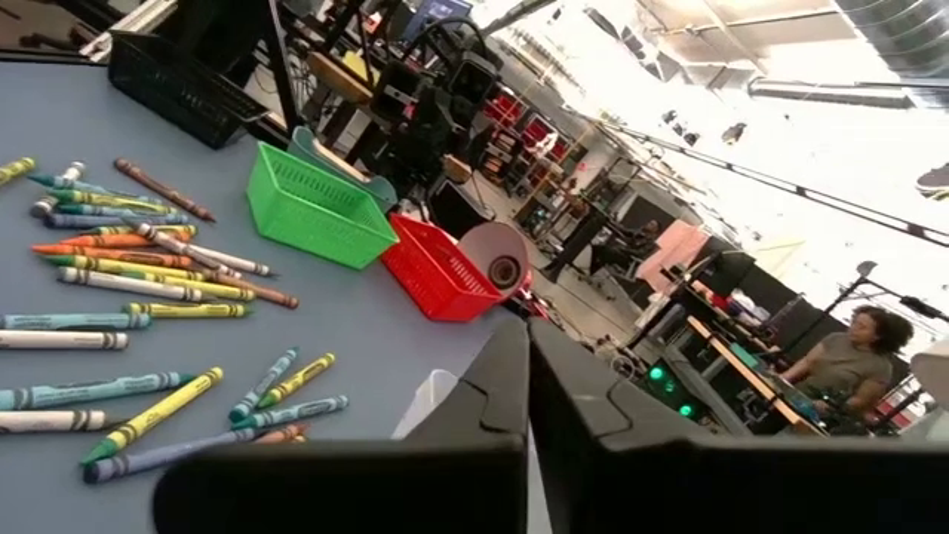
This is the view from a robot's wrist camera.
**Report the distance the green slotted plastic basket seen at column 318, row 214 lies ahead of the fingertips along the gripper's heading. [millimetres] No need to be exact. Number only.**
381

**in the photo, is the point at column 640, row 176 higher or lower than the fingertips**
higher

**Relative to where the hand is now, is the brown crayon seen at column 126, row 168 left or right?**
left

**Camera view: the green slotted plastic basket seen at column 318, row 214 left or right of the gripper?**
left

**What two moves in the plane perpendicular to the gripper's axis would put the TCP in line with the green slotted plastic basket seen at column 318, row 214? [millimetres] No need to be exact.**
170 to the left; 70 down

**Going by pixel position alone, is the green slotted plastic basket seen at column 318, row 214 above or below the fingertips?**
above

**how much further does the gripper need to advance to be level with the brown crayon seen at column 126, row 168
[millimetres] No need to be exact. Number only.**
300

